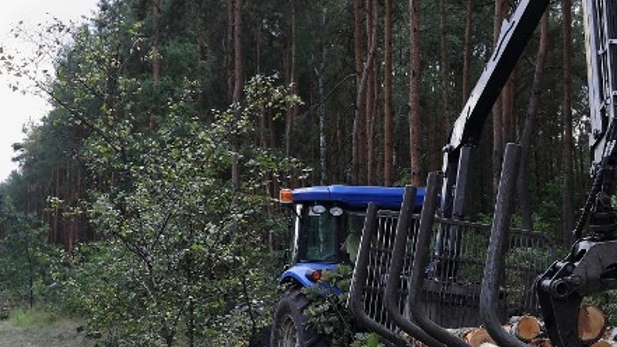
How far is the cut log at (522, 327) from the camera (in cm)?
691.4
